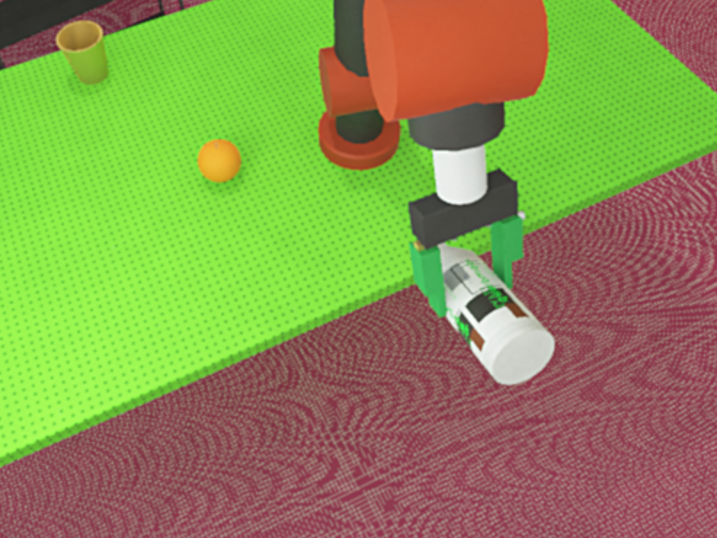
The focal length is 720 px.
A straight line from the cup at (x=87, y=60) to the point at (x=642, y=320) would be one hundred thirty-seven centimetres long.
From the lens, the cup at (x=87, y=60) is about one hundred fourteen centimetres away.
The bottle at (x=492, y=319) appears at a camera distance of sixty-three centimetres.
Relative to the camera, the point at (x=50, y=9) sits at a depth of one hundred ninety-three centimetres.
Of the two, the point at (x=642, y=320) and the point at (x=380, y=140), the farther is the point at (x=642, y=320).
